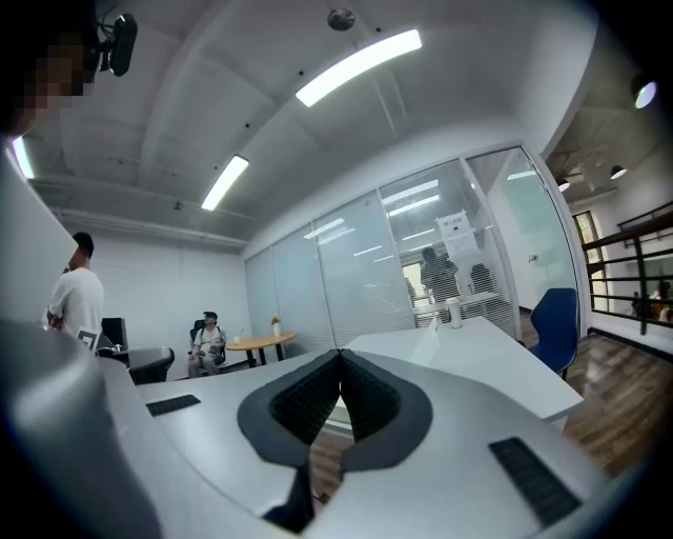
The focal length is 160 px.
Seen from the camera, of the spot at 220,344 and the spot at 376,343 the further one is the spot at 220,344.
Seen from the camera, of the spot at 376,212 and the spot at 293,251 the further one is the spot at 293,251.
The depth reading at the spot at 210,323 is 1.98 metres.
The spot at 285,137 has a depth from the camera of 1.95 metres.
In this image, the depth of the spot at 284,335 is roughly 2.09 metres.
